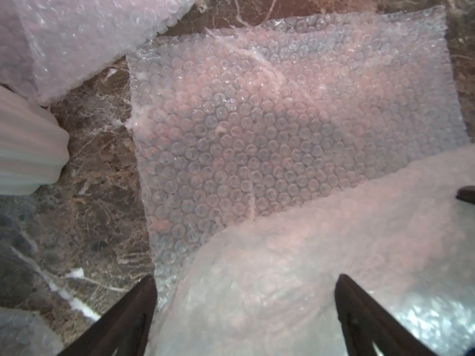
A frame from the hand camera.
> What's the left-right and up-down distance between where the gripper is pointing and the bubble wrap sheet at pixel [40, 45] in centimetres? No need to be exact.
left 12, up 10
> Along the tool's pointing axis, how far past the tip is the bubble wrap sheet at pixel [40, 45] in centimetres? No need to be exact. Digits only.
8
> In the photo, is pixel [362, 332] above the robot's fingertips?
no
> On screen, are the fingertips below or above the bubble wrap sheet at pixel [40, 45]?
below
